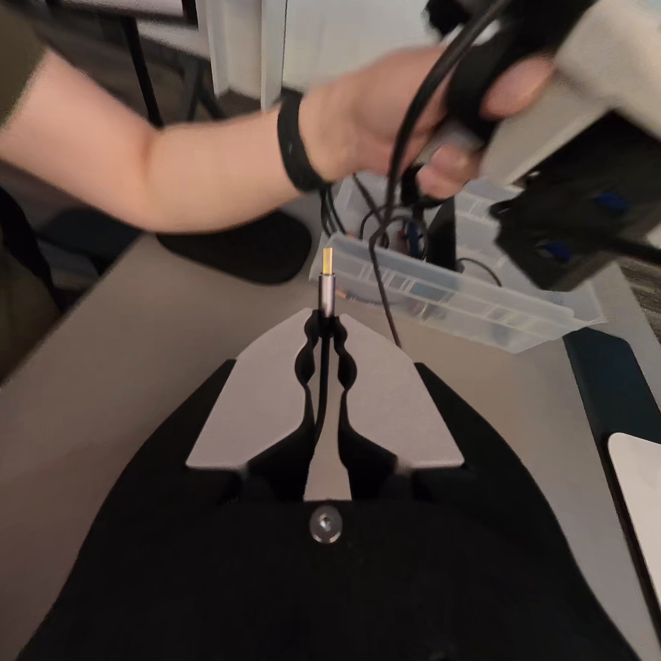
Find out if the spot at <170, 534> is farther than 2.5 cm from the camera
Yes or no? Yes.
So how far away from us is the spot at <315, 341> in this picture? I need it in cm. 12.8
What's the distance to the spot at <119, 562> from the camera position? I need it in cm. 4.9
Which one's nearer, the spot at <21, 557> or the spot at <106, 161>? spot at <21, 557>
